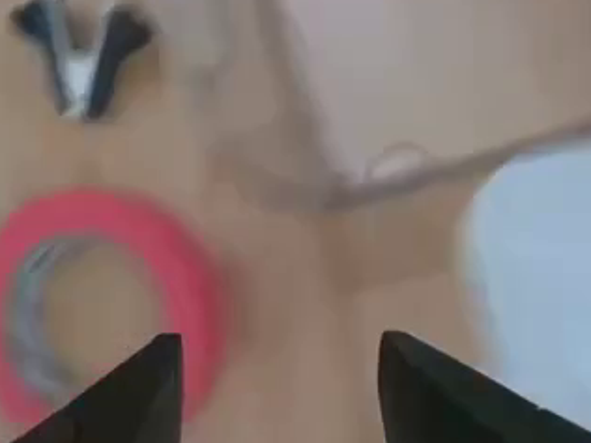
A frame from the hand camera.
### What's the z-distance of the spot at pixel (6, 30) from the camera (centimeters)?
29.0 centimeters

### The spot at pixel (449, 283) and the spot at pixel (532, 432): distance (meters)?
0.180 meters

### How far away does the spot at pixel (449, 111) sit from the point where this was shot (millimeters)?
248 millimeters

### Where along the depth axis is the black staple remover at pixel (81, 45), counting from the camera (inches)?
10.9 inches

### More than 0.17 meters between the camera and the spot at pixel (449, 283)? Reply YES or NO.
YES

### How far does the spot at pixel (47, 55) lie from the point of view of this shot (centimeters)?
26.5 centimeters

